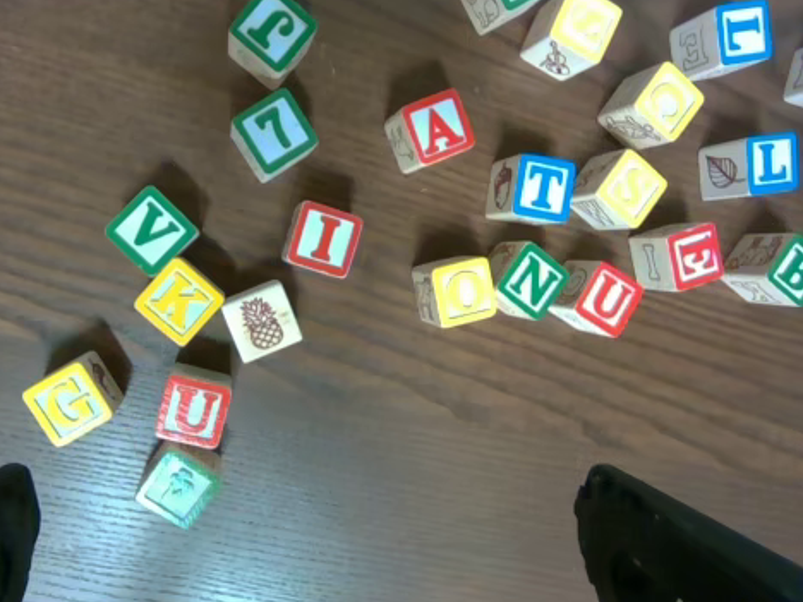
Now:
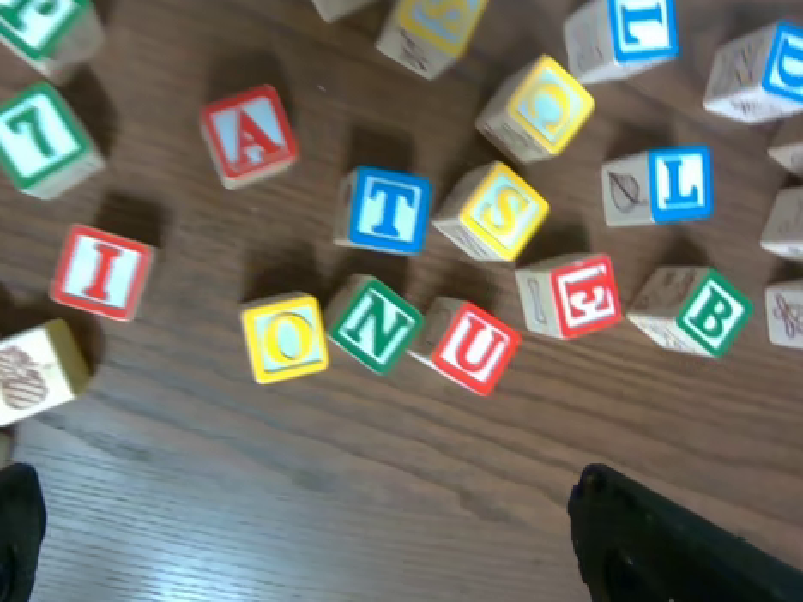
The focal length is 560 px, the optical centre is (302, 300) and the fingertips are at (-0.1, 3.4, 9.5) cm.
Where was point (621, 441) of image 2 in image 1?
[714, 381]
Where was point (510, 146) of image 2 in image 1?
[629, 135]
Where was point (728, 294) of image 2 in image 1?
out of view
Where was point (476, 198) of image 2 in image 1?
[611, 177]
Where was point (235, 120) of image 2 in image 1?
[428, 117]
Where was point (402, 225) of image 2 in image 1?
[553, 200]
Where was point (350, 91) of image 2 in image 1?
[499, 92]
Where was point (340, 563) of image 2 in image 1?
[485, 481]
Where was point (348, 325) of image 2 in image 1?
[511, 281]
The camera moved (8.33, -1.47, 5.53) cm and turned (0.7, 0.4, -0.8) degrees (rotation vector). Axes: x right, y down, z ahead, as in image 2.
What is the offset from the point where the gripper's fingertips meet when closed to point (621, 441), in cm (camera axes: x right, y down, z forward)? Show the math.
Match in image 1: (714, 381)
Lens distortion: small
Corrected for the turn = (714, 381) rotated by (-0.7, -0.4, 0.8) degrees = (708, 393)
Shift in x = 708 - 621 = 87 px
Pixels from centre = 708 - 302 = 406 px
Depth = (focal length * move right - pixels from centre * move ahead) / shift = (560 * 8.33 - 406 * 5.53) / 87 = (4664.8 - 2245.18) / 87 = 2419.62 / 87 = 27.8 cm
Right of the camera ~ 16.1 cm
Down from the camera ~ 7.0 cm
From the fingertips = (right, down, depth) - fingertips = (16.1, 7.0, 27.8) - (-0.1, 3.4, 9.5) = (16.2, 3.6, 18.3) cm
Between the fingers? no
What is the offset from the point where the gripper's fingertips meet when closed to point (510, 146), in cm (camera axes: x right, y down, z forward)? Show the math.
Match in image 1: (629, 135)
Lens distortion: small
Corrected for the turn = (629, 135) rotated by (-0.7, -0.4, 0.8) degrees = (625, 148)
Shift in x = 625 - 510 = 115 px
Pixels from centre = 625 - 302 = 323 px
Depth = (focal length * move right - pixels from centre * move ahead) / shift = (560 * 8.33 - 323 * 5.53) / 115 = (4664.8 - 1786.19) / 115 = 2878.61 / 115 = 25.0 cm
Right of the camera = (x - centre x) * depth / focal length = (510 - 302) * 25.0 / 560 = 9.3 cm
Down from the camera = (y - centre y) * depth / focal length = (146 - 300) * 25.0 / 560 = -6.9 cm
From the fingertips = (right, down, depth) - fingertips = (9.3, -6.9, 25.0) - (-0.1, 3.4, 9.5) = (9.4, -10.3, 15.5) cm
Between the fingers? no
